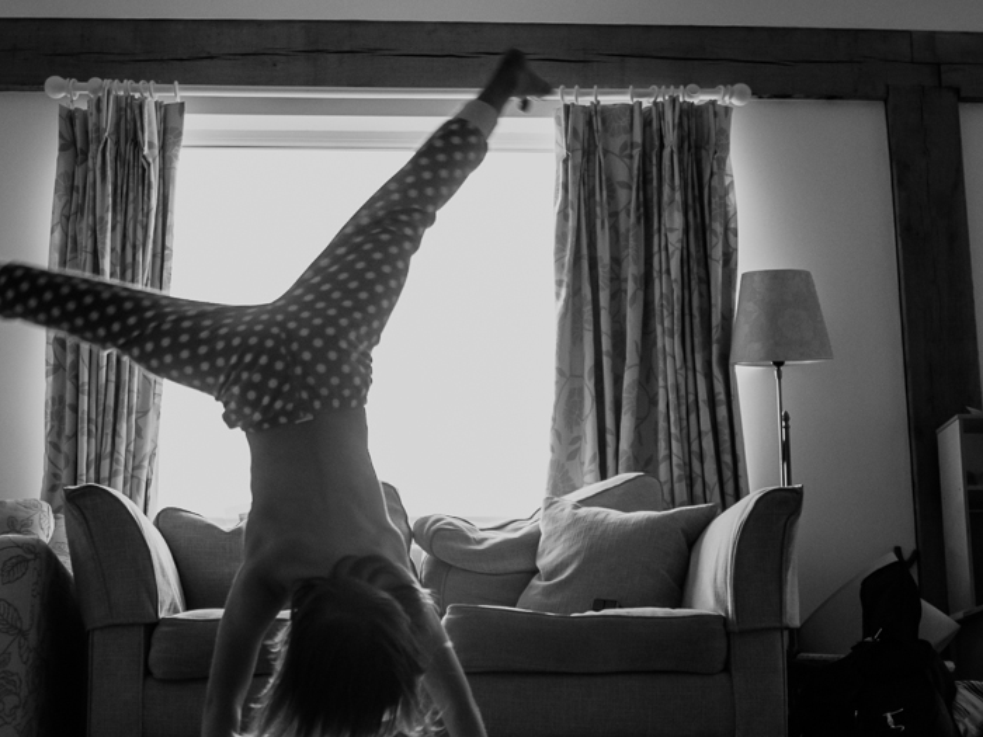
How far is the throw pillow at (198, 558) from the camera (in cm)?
374.4
